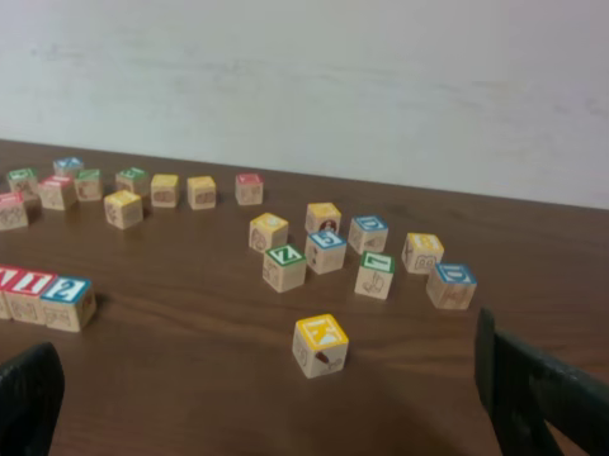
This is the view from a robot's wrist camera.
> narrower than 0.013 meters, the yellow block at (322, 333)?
nope
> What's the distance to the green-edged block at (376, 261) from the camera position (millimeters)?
That's 381 millimeters.
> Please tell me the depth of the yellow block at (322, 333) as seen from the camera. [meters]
About 0.298 meters.
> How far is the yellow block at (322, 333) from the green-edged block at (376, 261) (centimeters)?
Looks like 11.3 centimeters.
